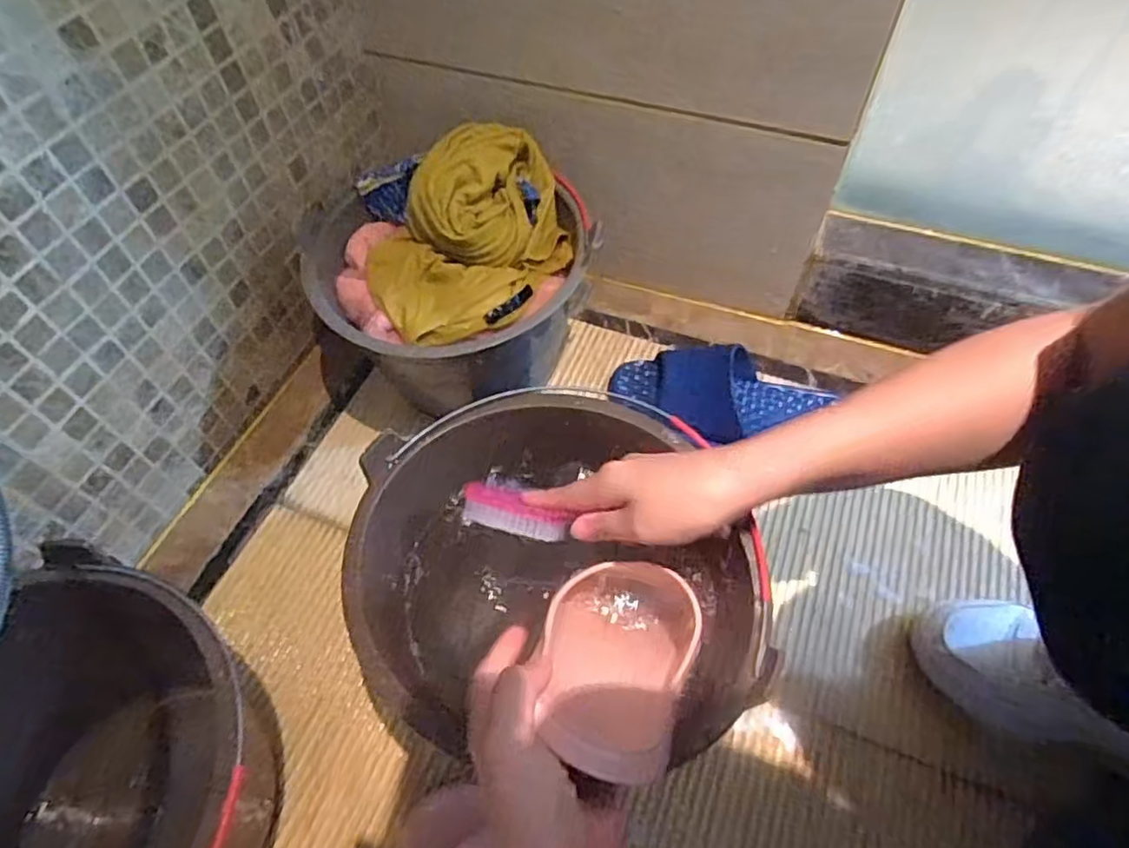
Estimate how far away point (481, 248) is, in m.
0.582
